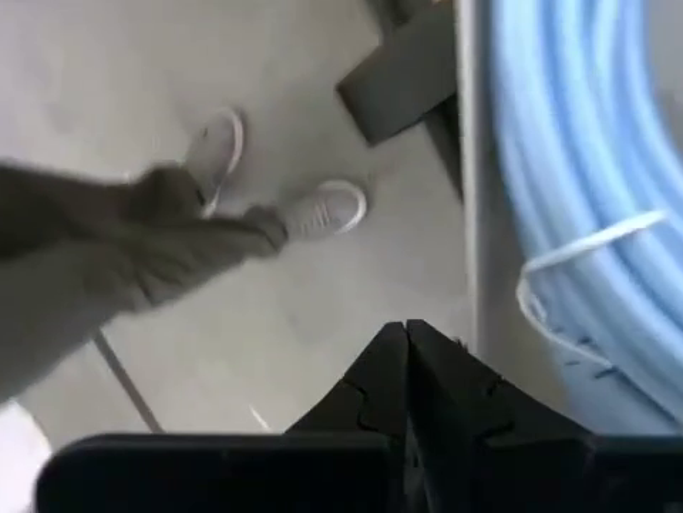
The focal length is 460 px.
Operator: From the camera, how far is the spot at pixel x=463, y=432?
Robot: Approximately 6.2 centimetres
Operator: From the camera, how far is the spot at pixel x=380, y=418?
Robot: Approximately 6.1 centimetres
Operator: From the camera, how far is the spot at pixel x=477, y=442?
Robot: Approximately 5.7 centimetres
